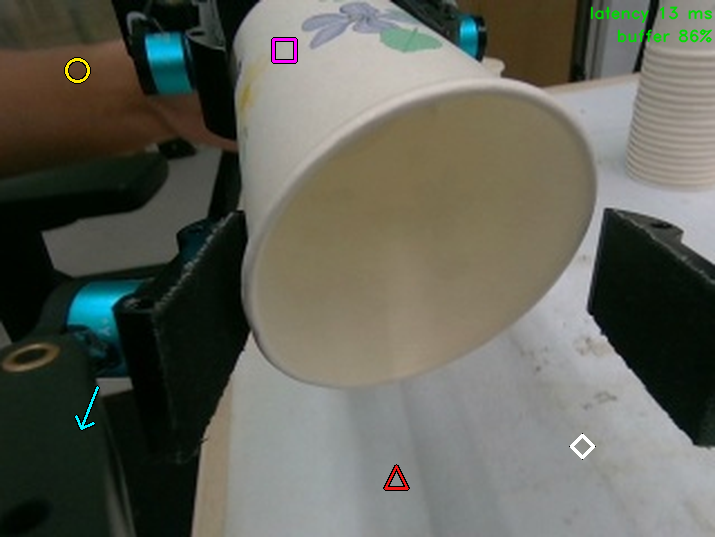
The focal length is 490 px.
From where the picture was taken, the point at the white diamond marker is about 0.187m away.
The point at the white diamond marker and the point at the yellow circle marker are 0.336m apart.
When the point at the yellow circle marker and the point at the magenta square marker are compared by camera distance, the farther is the point at the yellow circle marker.
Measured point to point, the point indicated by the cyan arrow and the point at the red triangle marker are 0.155m apart.
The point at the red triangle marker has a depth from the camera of 0.189m.
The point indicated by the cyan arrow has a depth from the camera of 0.056m.
